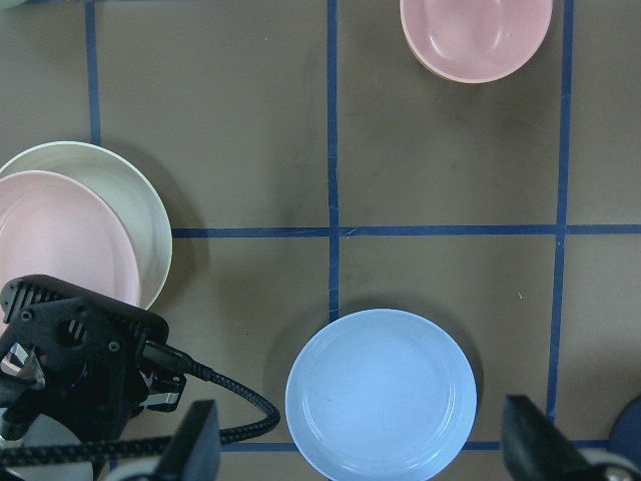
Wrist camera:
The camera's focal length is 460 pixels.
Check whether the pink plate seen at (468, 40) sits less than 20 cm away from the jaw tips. No
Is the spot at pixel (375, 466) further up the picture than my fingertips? No
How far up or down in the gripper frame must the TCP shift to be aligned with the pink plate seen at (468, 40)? 23.0 cm up
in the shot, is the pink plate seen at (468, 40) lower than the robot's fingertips No
